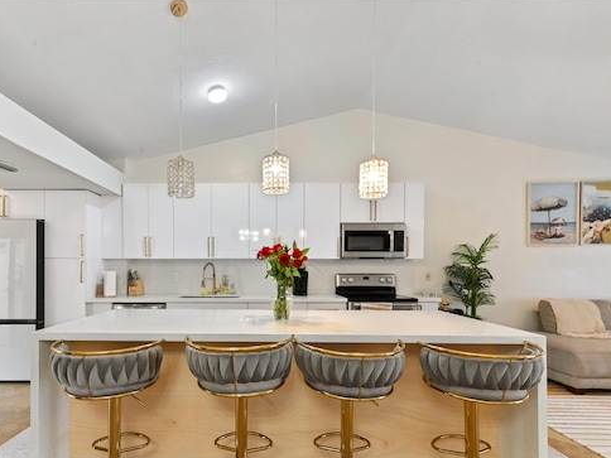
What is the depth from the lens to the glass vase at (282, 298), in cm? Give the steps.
Edge pixels: (284, 281), (281, 320)
Physical size across the line of sight ≈ 24.6 cm
Size in the image = √((284 - 281)² + (320 - 281)²) = 39 px
Focal length ≈ 350 px
Distance = focal length × physical size / size in the image = 350 × 24.6 / 39 = 220.8 cm
